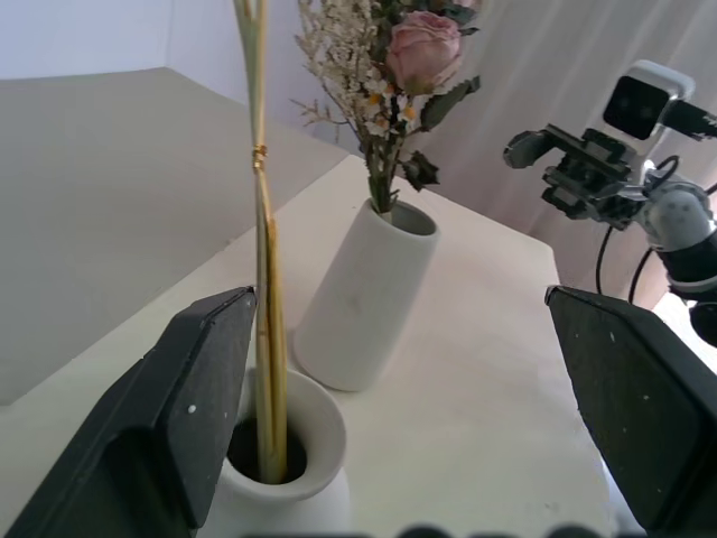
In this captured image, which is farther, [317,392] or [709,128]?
[709,128]

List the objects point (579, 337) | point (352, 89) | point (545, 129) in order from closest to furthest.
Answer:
point (579, 337), point (352, 89), point (545, 129)

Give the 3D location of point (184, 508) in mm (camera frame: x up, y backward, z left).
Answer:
(-36, -66, 27)

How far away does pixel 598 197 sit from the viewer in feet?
1.131

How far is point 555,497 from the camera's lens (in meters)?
0.323

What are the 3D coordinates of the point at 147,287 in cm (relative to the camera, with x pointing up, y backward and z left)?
(-1.3, -35.6, 17.3)

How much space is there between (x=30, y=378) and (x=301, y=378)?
0.209 metres

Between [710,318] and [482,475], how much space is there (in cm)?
27.5

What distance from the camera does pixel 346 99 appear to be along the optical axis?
0.248m

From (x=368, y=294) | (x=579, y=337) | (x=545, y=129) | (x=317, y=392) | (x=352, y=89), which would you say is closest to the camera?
(x=579, y=337)

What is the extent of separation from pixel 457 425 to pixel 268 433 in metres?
0.241

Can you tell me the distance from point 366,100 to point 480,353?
0.286 m

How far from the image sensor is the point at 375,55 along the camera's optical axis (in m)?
0.229

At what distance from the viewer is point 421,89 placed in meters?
0.227

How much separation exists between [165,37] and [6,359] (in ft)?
2.314

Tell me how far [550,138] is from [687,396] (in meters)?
0.340

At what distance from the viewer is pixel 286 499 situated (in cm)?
12.9

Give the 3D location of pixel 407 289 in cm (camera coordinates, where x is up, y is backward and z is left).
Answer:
(-1.2, -30.2, -3.3)

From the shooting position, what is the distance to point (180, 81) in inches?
31.38

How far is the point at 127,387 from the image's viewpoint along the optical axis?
0.063 metres

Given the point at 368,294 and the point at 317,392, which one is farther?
the point at 368,294

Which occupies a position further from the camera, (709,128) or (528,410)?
(528,410)

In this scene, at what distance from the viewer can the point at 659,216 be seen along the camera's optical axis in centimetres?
38.7
